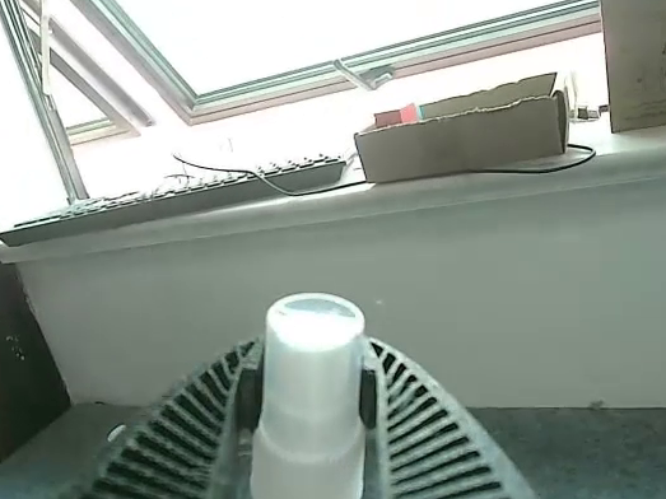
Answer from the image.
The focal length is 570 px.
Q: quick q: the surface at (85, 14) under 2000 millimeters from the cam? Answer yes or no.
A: yes
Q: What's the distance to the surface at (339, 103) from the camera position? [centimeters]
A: 97.1 centimeters
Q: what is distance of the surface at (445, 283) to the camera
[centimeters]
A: 56.8 centimeters
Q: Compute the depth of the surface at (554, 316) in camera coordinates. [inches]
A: 21.4 inches
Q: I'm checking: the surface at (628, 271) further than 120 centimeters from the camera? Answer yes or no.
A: no
